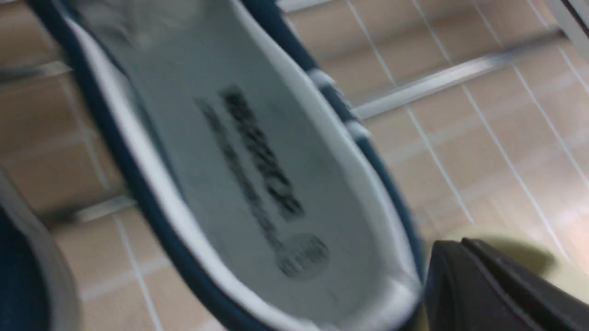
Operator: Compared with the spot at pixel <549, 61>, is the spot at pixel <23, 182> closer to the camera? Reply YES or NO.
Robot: YES
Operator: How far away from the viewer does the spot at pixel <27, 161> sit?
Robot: 23.1 centimeters
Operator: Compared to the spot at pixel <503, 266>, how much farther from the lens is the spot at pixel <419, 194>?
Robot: 16.8 centimeters
